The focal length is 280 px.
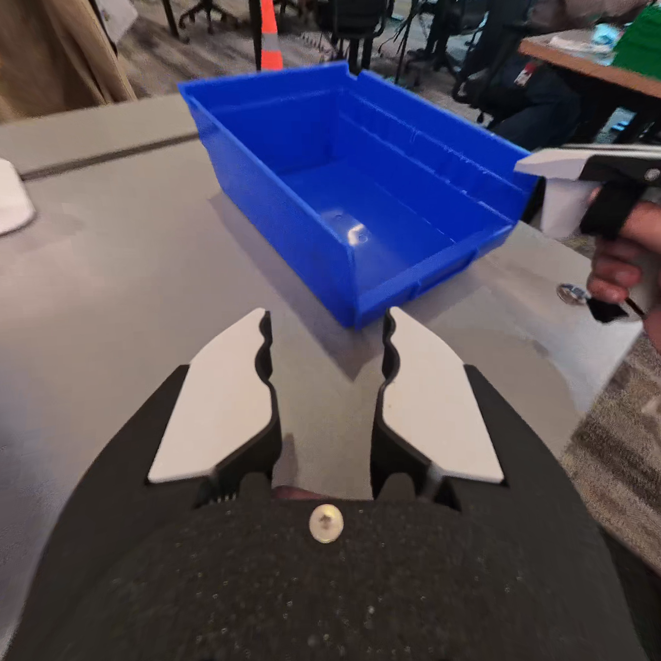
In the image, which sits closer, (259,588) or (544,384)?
(259,588)

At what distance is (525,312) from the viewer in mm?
279

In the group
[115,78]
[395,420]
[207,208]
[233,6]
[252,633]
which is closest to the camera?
[252,633]

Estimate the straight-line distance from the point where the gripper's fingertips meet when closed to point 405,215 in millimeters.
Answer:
265

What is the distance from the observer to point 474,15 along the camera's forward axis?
246.2 cm

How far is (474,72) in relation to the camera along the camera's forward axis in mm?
1589

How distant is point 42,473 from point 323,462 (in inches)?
7.04

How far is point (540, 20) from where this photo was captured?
4.232 ft

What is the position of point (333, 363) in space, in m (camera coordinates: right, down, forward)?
(0.002, 0.027, 0.234)

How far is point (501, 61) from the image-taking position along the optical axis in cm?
137.9

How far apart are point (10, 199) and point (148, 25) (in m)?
4.817

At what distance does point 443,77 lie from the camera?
2912mm

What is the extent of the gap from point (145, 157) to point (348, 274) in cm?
39.4

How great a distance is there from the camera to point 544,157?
0.209 metres

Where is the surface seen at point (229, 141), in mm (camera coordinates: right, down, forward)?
(-84, -157, 230)

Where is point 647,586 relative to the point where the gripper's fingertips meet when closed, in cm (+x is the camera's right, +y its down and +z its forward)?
(22.7, 19.2, 5.4)

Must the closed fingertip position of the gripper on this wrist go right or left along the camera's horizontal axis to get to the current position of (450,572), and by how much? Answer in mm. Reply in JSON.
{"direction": "right", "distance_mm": 20}

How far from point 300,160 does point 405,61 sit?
12.856 ft

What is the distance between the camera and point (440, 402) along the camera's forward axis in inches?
3.04

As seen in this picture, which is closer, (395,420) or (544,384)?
(395,420)

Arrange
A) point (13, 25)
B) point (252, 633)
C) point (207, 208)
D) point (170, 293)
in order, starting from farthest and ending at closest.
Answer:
point (13, 25) > point (207, 208) > point (170, 293) > point (252, 633)

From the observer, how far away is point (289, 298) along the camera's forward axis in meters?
0.267

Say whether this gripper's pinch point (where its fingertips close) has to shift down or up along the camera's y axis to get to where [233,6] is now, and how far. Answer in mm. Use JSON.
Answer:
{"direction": "up", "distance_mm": 4246}

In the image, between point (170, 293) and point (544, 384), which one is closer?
point (544, 384)

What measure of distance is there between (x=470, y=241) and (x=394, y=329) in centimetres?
19.3

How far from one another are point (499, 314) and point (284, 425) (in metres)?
0.230

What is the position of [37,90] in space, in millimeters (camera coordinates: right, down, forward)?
(-1002, -823, 949)
